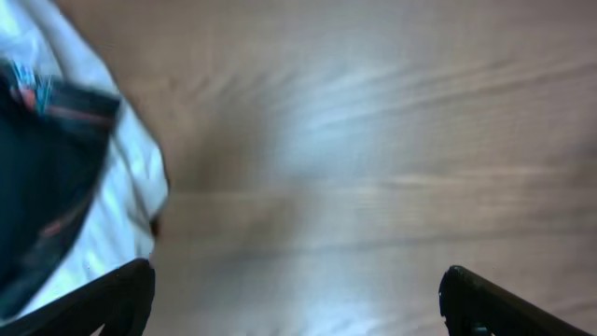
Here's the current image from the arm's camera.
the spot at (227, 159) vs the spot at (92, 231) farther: The spot at (227, 159)
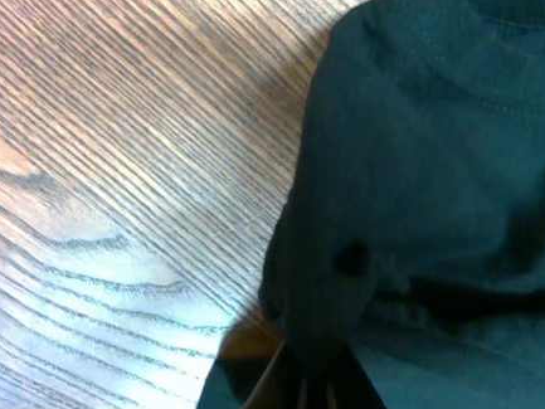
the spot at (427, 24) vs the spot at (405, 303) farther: The spot at (405, 303)
